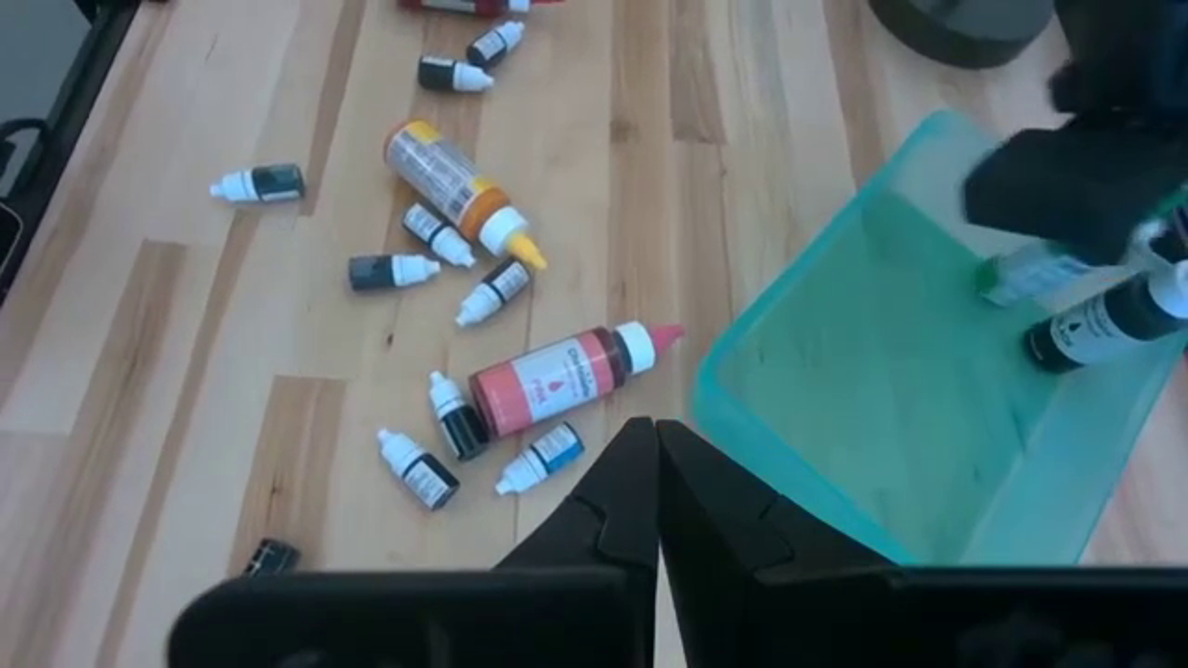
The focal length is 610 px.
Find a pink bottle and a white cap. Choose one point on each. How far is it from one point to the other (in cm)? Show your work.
Pink bottle: at (570, 372), depth ≈ 30.7 cm
White cap: at (633, 333), depth ≈ 32.4 cm
Offset in the image plane ≈ 3.9 cm
Depth offset = 32.4 − 30.7 = 1.7 cm
Straight-line distance = √(offset in the image plane² + depth offset²) = √(3.9² + 1.7²) = 4.3 cm
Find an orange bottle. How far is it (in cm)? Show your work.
Pixel: (422, 156)
Edge pixels: (396, 131), (542, 268)
Apparent size = √((542 − 396)² + (268 − 131)²) = 200 px
Physical size ≈ 11.7 cm
Distance from the camera = focal length × physical size ÷ apparent size = 610 × 11.7 ÷ 200 = 35.7 cm
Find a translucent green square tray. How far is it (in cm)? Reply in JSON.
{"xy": [877, 399], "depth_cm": 36.2}
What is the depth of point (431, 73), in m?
0.393
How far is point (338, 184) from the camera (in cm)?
36.8
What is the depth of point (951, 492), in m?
0.346
